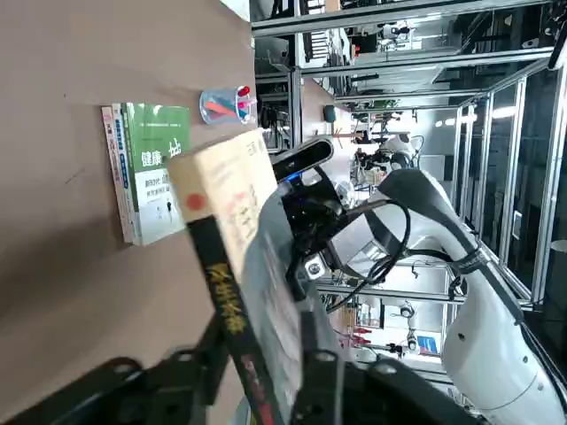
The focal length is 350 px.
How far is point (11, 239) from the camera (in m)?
0.416
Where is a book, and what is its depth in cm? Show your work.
Position in the image: (156, 128)
Opposite edges: (150, 103), (169, 234)
Size in pixels = √((169 - 150)² + (234 - 103)²) = 132 px
Real size ≈ 23.6 cm
Depth = focal length · real size / size in pixels = 350 · 23.6 / 132 = 62.6 cm
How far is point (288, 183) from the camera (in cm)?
34.5
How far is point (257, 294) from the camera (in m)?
0.147
